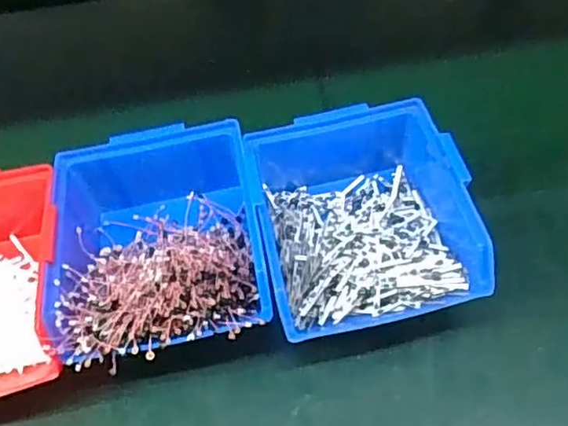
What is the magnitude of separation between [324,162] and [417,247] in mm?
98

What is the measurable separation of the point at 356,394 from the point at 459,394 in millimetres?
59

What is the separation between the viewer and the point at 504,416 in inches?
12.88

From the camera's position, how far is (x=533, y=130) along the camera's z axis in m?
0.447

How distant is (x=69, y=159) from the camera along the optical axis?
380 mm

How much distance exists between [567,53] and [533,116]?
0.087 meters

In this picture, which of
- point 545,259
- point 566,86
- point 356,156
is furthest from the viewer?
point 566,86

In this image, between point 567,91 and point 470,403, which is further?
point 567,91

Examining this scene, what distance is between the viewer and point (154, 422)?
343 mm

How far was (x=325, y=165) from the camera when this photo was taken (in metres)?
0.423

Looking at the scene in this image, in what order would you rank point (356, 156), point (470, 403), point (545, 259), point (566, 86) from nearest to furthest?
point (470, 403) < point (545, 259) < point (356, 156) < point (566, 86)

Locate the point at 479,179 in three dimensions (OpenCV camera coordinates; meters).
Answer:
(0.143, -0.024, 0.425)

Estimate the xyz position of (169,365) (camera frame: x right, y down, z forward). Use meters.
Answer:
(-0.071, 0.094, 0.366)

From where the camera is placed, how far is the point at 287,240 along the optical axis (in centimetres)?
38.6

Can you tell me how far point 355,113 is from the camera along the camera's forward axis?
38.1 cm

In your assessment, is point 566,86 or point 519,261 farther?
point 566,86

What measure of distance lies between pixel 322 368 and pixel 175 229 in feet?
0.419

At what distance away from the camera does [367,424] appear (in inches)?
13.09

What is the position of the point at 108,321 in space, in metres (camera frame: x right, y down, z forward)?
(-0.098, 0.060, 0.332)

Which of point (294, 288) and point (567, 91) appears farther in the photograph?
point (567, 91)

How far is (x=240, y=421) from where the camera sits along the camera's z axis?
0.339 meters

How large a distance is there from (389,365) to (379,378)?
0.010 m

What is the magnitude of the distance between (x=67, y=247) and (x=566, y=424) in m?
0.300
